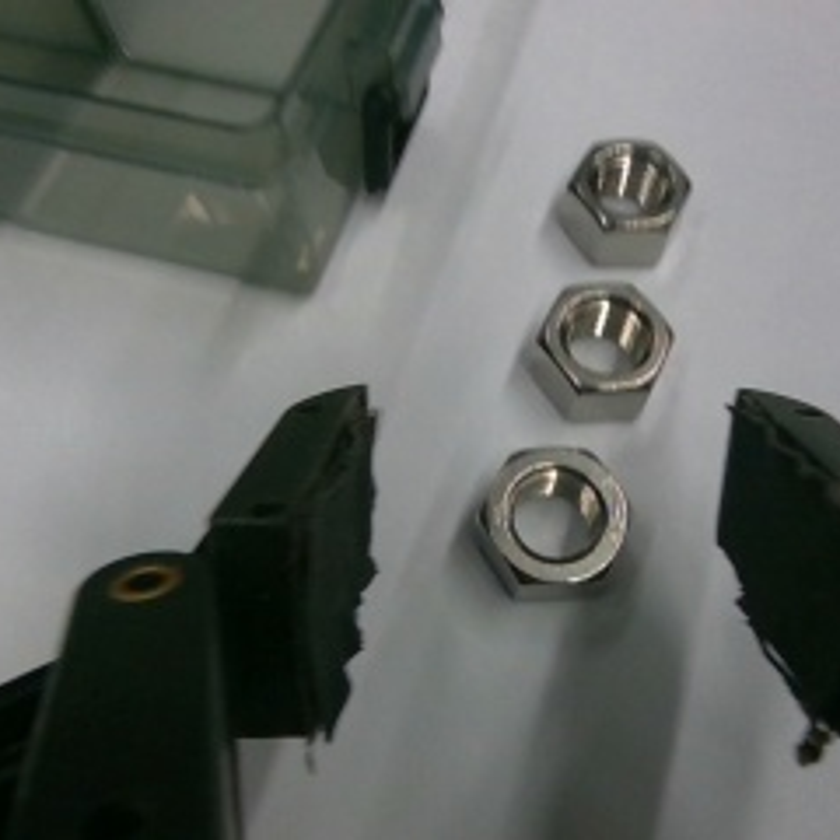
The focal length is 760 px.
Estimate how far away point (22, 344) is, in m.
0.14
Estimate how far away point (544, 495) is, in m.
0.13
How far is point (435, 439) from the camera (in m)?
0.13
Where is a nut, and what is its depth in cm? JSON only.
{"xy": [624, 194], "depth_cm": 14.7}
